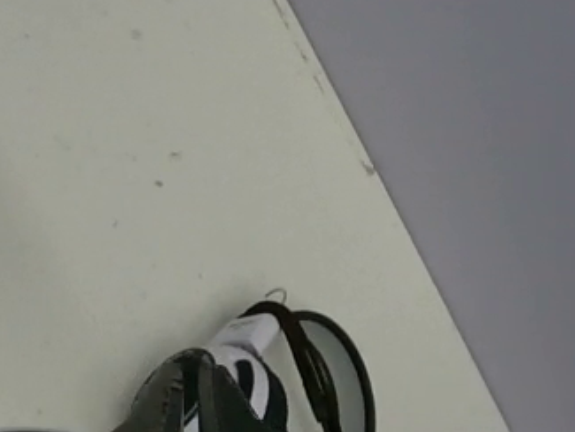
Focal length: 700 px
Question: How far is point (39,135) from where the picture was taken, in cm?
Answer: ~42.5 cm

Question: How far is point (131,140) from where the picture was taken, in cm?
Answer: ~46.8 cm

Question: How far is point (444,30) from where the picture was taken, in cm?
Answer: ~53.1 cm

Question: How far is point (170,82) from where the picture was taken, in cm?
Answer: ~50.0 cm

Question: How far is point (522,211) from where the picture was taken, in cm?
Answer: ~56.2 cm

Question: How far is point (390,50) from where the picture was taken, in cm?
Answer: ~56.4 cm

